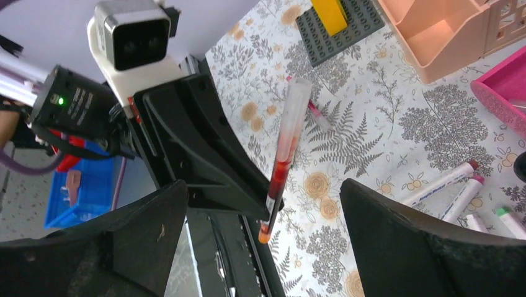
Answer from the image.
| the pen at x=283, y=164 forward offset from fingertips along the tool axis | 0.9 centimeters |
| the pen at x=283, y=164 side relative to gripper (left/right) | right |
